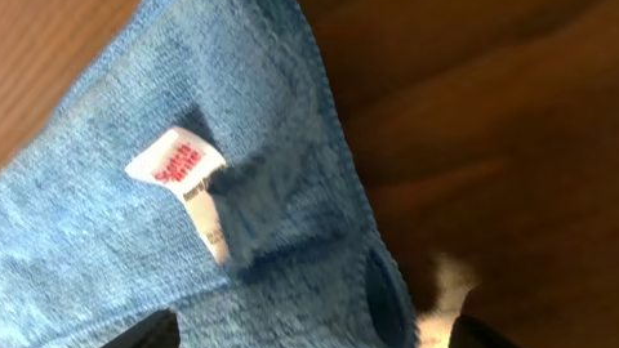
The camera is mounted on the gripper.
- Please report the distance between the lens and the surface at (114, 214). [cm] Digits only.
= 13
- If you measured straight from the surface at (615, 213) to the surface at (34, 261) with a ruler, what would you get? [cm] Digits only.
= 18
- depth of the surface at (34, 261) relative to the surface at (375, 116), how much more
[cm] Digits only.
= 6
